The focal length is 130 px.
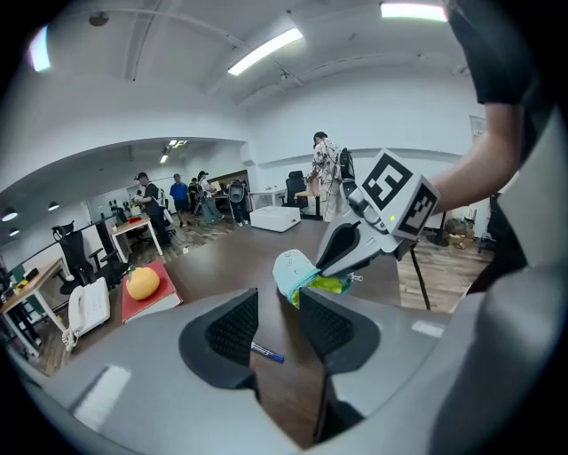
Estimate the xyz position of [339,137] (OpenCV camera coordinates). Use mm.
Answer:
(1188, -1806, 2311)

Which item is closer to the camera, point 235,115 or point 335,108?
point 335,108

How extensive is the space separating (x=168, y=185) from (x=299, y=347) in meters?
7.05

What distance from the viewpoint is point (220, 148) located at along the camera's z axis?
4.07 meters

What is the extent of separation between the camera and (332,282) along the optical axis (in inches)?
8.74

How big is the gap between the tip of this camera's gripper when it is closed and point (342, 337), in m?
0.06

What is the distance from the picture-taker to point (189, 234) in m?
3.20

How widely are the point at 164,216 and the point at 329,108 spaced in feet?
14.73

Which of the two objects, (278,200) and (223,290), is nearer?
(223,290)

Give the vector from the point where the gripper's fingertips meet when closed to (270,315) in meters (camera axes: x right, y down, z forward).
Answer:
(-0.032, 0.143, 0.152)

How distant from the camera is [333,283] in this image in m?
0.22

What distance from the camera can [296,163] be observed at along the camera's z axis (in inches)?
120.82

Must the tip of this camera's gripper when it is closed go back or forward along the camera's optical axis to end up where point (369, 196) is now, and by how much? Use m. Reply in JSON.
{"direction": "forward", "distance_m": 0.033}

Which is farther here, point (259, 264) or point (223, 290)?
point (259, 264)

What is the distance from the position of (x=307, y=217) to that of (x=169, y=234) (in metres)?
3.74

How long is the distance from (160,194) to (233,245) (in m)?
3.10

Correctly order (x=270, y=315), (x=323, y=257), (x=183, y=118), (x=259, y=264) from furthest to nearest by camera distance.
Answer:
(x=183, y=118) > (x=259, y=264) > (x=270, y=315) > (x=323, y=257)

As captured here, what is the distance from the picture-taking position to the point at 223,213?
15.271ft

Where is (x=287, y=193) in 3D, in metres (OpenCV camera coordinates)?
(0.166, -0.794, 3.197)

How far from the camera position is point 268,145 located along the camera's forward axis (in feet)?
10.56

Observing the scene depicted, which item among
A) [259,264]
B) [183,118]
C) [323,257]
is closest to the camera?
[323,257]

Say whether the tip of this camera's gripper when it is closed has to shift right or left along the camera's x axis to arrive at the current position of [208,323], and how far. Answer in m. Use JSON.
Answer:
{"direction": "left", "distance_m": 0.047}

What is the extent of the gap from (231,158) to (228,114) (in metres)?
1.46

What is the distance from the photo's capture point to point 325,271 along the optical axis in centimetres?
19.6

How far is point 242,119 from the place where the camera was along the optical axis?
3062 millimetres

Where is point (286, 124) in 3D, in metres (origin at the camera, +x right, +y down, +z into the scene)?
(0.122, -2.431, 2.772)

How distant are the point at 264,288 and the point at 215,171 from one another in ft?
17.61
